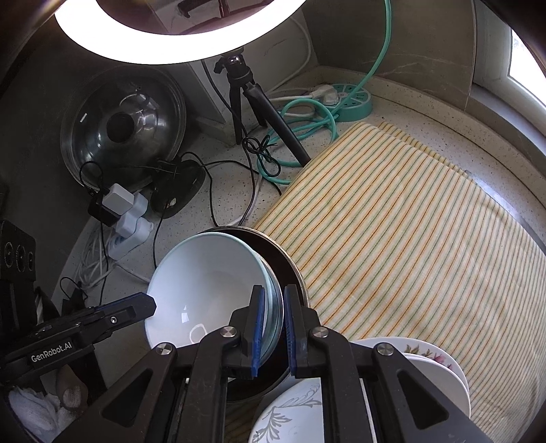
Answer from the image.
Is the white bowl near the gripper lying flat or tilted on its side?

tilted on its side

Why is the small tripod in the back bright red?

The tripod isn't red, it's black.

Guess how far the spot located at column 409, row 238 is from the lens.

185mm

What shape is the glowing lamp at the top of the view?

It's a curved ring, only partly in view.

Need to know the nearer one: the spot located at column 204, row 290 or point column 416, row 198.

the spot located at column 204, row 290

